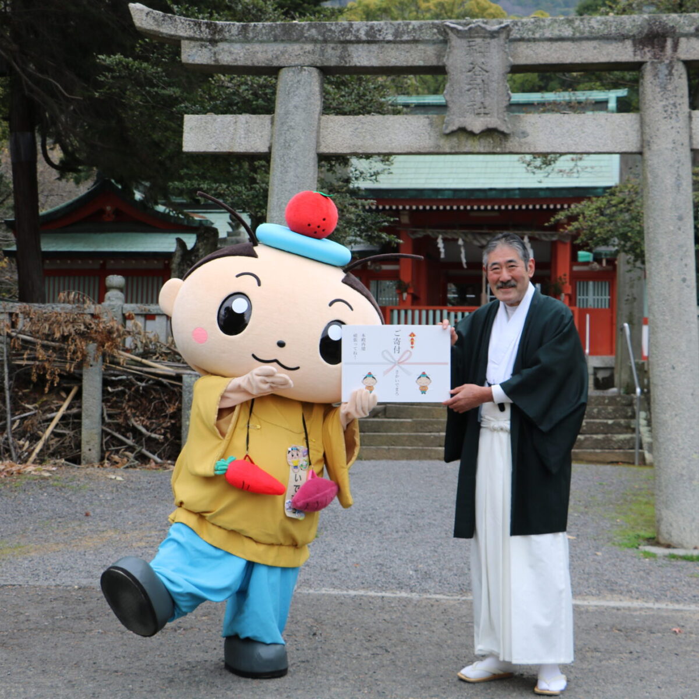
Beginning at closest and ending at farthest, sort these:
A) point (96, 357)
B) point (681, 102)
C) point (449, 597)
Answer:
point (449, 597) < point (681, 102) < point (96, 357)

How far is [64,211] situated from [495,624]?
583 inches

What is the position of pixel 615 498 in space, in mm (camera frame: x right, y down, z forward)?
(2751, 1546, 8266)

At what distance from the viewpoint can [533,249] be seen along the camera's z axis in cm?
1616

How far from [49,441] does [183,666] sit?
232 inches

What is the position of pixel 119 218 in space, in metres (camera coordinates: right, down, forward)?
(-4.71, -2.67, 16.33)

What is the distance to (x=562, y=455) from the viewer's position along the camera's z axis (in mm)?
3496

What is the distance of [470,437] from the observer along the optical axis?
3656 mm

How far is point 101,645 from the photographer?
388 cm

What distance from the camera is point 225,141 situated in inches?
242

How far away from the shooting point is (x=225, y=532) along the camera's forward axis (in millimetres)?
3404

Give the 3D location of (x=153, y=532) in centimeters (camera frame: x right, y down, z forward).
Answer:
(-155, 144, 631)

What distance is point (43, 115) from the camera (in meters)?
14.3

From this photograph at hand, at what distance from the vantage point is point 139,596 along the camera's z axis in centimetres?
305

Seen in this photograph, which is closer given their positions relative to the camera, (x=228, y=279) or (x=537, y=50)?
(x=228, y=279)

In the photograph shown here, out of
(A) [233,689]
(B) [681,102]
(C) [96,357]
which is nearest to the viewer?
(A) [233,689]

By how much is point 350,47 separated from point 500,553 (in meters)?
4.19

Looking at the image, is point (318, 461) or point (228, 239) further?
point (228, 239)

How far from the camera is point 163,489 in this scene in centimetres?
787

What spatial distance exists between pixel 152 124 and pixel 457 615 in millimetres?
9426

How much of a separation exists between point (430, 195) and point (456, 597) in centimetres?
1029

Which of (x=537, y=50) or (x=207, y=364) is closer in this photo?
(x=207, y=364)

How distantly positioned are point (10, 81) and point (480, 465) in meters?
12.6
